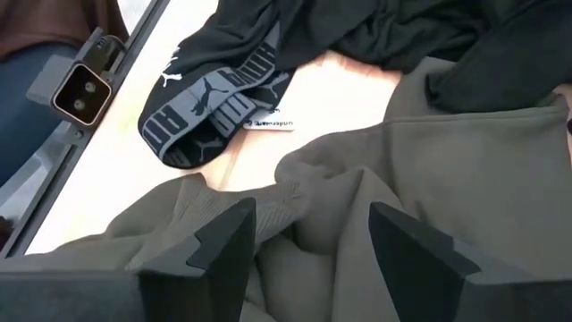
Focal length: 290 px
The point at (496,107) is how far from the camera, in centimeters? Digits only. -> 25.4
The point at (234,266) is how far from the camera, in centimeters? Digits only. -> 7.6
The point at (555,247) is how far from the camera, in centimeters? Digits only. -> 21.1
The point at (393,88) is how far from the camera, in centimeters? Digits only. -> 28.4
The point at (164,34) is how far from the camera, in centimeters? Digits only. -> 30.9
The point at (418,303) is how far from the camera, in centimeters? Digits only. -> 7.5
